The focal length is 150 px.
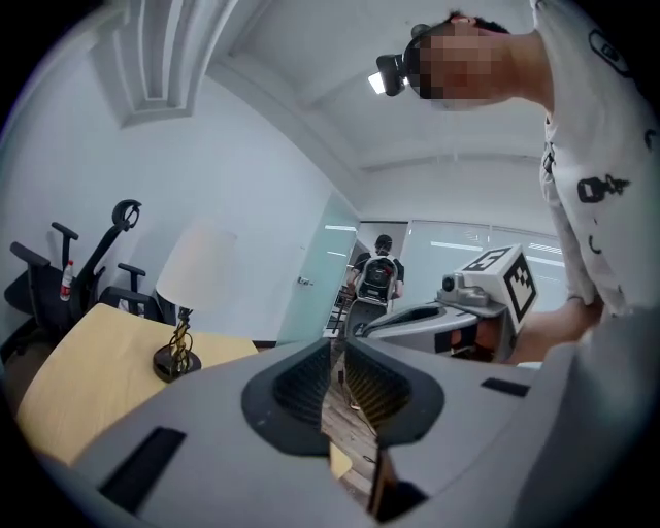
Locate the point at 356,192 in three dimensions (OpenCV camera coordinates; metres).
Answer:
(0.444, -1.293, 2.709)

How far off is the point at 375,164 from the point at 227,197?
2.359 m

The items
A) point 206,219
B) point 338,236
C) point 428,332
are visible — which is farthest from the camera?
point 338,236

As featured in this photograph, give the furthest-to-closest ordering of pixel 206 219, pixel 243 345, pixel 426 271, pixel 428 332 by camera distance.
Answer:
pixel 426 271
pixel 206 219
pixel 243 345
pixel 428 332

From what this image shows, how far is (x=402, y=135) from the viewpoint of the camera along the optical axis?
6.143ft

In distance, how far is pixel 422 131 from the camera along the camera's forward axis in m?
1.662

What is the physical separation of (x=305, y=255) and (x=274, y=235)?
0.487 meters

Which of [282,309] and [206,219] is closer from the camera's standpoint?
[206,219]

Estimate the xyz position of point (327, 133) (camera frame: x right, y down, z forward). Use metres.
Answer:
(-0.073, -2.003, 2.012)

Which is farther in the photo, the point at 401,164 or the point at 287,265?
the point at 401,164

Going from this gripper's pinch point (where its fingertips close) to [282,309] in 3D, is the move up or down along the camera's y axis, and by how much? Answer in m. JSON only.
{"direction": "down", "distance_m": 0.534}

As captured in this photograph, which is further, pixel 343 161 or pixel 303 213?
pixel 343 161

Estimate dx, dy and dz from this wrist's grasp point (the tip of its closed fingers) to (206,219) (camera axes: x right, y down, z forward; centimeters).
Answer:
(-110.9, -43.4, 101.7)

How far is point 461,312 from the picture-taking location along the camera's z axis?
0.120 m

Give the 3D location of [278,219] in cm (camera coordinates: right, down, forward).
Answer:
(-59.0, -48.1, 164.5)

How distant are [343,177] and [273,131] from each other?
4.485 ft

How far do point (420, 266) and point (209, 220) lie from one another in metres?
2.347

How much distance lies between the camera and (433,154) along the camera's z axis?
5.736ft

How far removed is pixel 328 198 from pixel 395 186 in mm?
1250

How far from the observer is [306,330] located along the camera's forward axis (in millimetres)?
2143

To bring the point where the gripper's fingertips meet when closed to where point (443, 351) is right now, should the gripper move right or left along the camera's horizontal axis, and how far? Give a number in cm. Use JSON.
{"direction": "right", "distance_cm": 8.7}

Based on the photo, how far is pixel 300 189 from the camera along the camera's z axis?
177.7 centimetres

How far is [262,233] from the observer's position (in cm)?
153.9

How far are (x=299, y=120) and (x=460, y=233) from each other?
2.591 metres

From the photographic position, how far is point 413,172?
7.447ft

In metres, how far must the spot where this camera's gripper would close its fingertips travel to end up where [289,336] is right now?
2.153

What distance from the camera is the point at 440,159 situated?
6.265 feet
